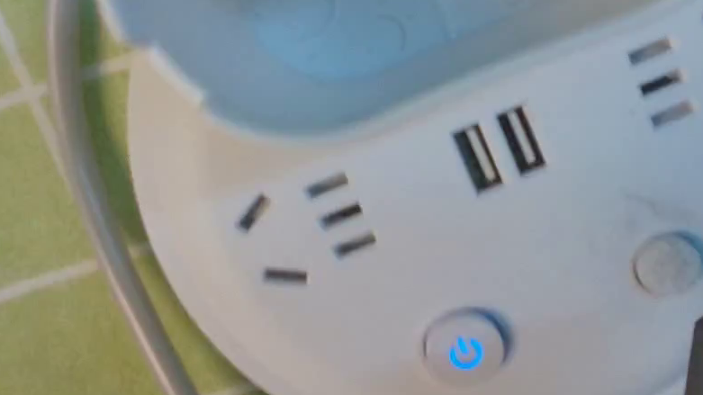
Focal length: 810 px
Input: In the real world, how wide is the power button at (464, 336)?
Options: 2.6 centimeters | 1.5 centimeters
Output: 1.5 centimeters
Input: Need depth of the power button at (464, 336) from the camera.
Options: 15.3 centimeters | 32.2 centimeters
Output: 15.3 centimeters
